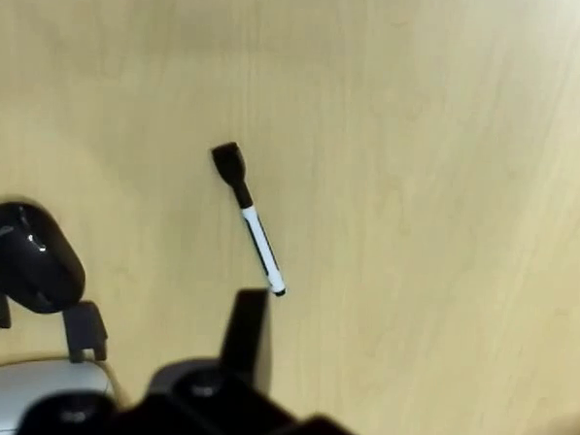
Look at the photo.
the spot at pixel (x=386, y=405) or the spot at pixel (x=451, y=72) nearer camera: The spot at pixel (x=451, y=72)
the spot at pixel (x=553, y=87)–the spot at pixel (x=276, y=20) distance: 18.8 cm
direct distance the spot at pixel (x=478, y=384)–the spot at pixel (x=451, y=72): 24.9 cm
